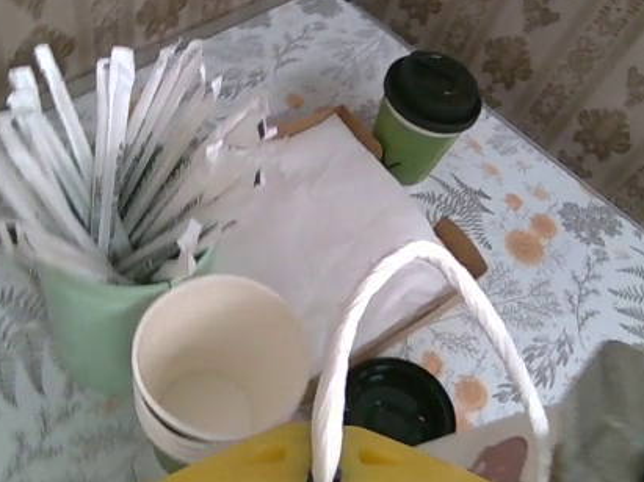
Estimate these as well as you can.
Determine the 3D coordinates of the black lid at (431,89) in the camera frame, defined as x right, y up, z backward, and express them in metres.

0.104, 0.121, -0.517

